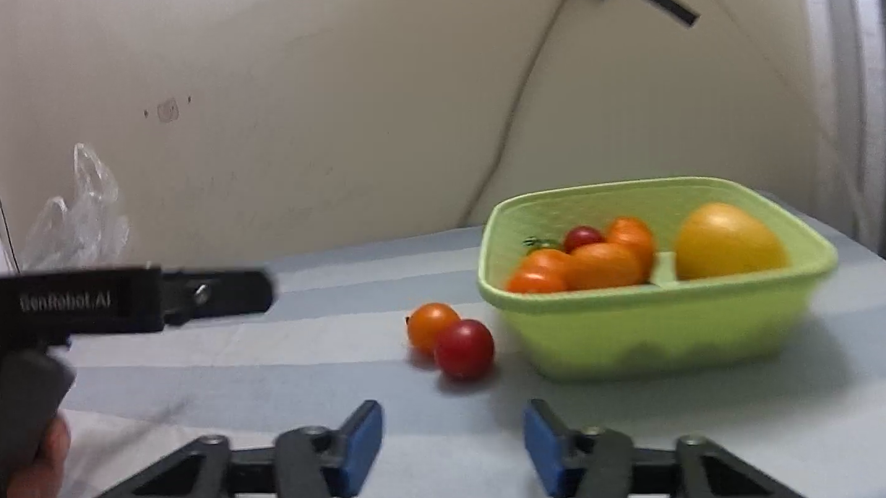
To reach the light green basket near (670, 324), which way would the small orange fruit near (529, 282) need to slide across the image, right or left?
right
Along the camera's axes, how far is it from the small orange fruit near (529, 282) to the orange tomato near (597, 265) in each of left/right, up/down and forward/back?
right: 3.1 centimetres, up: 0.7 centimetres, back: 0.1 centimetres
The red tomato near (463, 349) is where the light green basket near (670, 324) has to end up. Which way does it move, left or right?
left
